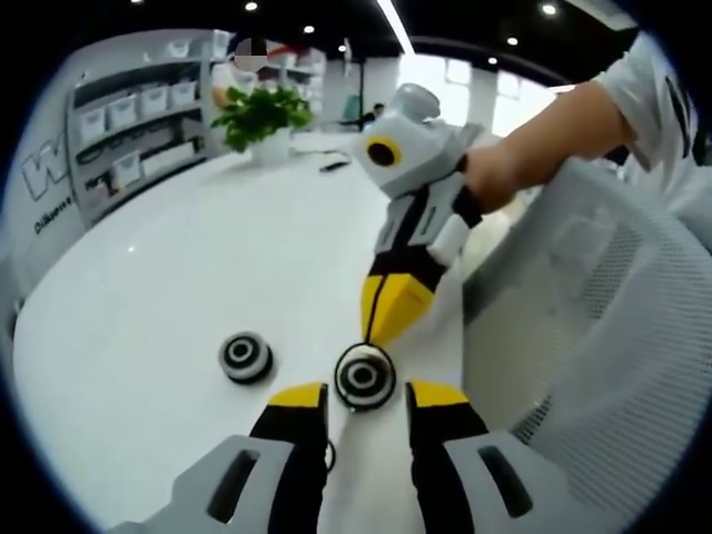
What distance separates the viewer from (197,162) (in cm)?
183.6

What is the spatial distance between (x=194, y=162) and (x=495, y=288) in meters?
2.77

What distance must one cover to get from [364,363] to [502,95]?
5.70m

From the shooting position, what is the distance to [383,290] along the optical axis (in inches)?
5.93

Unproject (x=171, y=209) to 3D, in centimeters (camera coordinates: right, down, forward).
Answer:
(-48.9, -16.2, 44.1)

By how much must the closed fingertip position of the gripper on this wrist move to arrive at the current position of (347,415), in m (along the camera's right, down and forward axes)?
(-0.014, 0.039, 0.026)

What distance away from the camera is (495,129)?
375.2cm

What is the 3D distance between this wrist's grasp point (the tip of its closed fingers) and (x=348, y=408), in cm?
4.8

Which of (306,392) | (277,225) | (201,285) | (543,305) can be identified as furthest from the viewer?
(277,225)

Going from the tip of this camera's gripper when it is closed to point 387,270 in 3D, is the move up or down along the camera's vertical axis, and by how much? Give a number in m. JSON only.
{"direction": "up", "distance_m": 0.060}

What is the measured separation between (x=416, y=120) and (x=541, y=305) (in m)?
0.20

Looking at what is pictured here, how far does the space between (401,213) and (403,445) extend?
0.18 metres

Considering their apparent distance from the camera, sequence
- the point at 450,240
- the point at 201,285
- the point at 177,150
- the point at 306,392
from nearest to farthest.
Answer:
the point at 306,392 < the point at 450,240 < the point at 201,285 < the point at 177,150

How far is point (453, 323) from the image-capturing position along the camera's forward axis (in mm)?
209

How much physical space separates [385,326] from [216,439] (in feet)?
0.48

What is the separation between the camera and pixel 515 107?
10.789 feet

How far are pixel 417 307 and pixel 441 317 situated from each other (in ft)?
0.28

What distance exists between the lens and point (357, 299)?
9.06 inches

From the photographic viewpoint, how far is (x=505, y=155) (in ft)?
0.57

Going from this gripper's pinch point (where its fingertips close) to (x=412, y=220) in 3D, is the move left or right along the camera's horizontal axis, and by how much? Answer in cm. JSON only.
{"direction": "right", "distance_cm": 3.5}

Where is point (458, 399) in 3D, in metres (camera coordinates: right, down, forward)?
(0.040, 0.053, 0.082)

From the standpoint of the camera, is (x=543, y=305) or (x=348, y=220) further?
(x=348, y=220)

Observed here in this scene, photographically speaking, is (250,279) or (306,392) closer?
(306,392)

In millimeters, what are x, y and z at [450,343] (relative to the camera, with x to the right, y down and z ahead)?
(76, 61, 192)

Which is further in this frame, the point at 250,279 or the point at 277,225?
the point at 277,225

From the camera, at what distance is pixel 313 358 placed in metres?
0.18

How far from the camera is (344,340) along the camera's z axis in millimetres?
192
